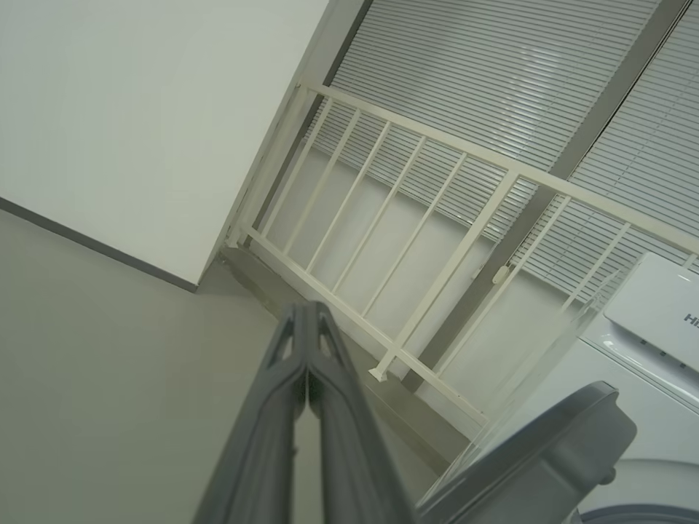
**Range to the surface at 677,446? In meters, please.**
I'd estimate 0.445 m.

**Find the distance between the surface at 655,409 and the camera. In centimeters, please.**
Depth: 44.9 cm.

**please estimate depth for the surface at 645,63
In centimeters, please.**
123.5 cm, roughly.

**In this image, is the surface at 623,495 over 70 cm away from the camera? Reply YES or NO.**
NO

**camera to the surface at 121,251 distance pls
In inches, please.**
The depth is 50.1 in.

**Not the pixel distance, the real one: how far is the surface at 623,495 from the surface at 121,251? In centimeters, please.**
About 149.4 cm apart.

